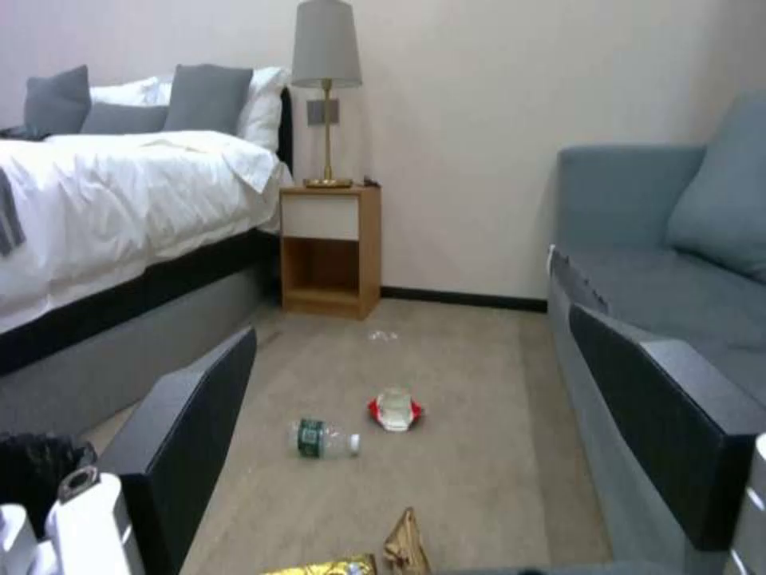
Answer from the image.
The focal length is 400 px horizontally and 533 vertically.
**Quick one: depth of the grey shade located at (325, 54)? Use m.**
~1.62m

**how big is the bottle lengthwise
Use m.**
~0.17m

